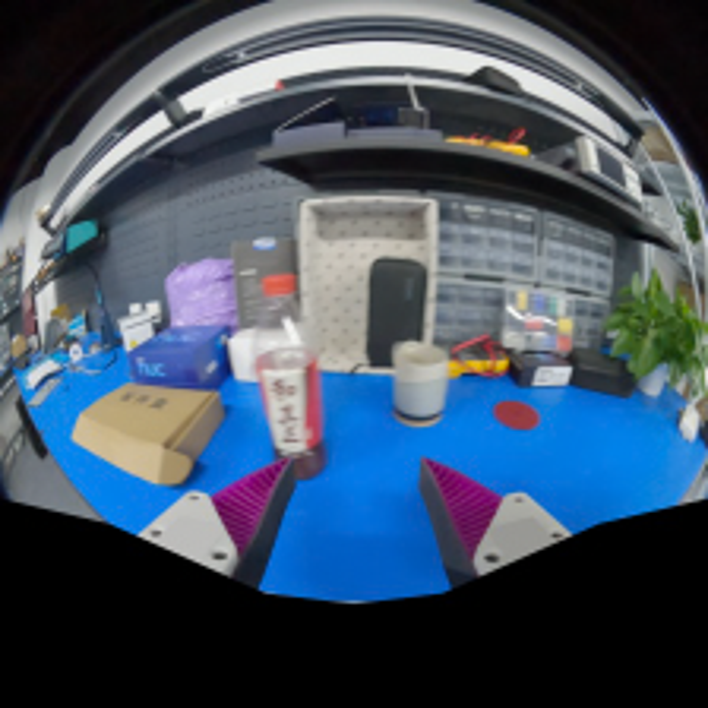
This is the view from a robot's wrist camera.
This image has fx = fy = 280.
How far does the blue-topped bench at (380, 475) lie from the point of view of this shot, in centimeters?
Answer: about 36 cm
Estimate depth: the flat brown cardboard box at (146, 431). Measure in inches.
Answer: about 12 in
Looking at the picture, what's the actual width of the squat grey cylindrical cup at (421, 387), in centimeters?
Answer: about 9 cm
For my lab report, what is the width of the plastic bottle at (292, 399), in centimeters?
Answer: about 6 cm
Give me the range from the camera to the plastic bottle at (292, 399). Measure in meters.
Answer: about 0.30 m
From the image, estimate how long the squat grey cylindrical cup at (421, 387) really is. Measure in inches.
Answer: about 5 in
